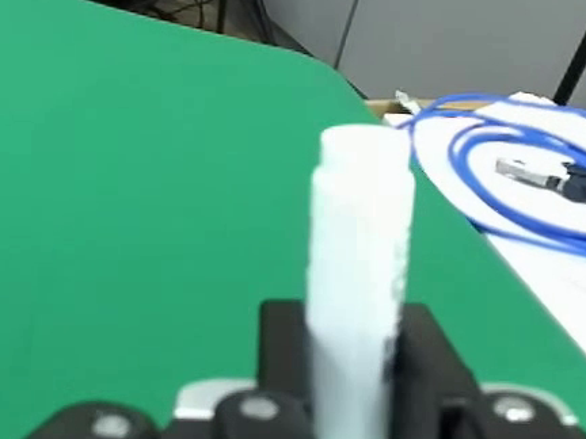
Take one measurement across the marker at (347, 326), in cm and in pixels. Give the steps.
True size ≈ 1.4 cm
Opposite edges: (306, 323), (398, 331)
Apparent size = √((398 - 306)² + (331 - 323)²) = 92 px
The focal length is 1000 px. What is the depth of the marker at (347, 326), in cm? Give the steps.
Distance from the camera = focal length · true size / apparent size = 1000 · 1.4 / 92 = 15.2 cm
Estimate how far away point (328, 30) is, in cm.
267.6
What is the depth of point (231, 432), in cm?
12.3
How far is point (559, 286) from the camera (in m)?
0.72
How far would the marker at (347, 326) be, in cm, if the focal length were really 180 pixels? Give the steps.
Distance from the camera = focal length · true size / apparent size = 180 · 1.4 / 92 = 2.7 cm
